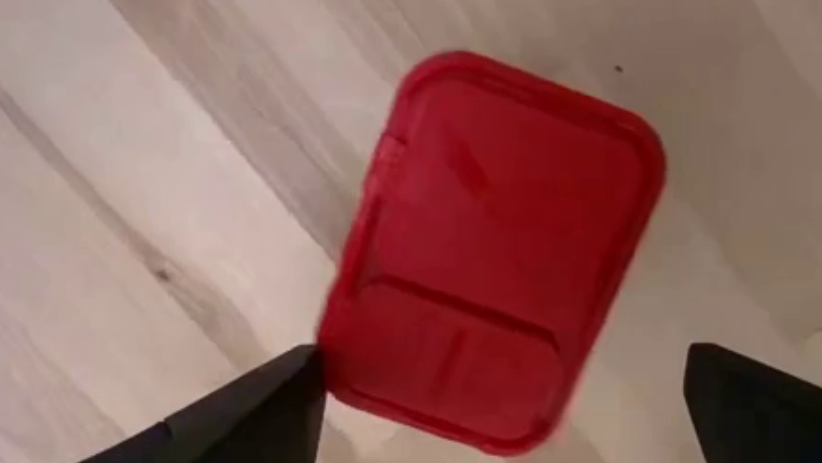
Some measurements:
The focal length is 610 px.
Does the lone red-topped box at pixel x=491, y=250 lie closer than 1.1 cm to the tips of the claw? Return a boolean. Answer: False
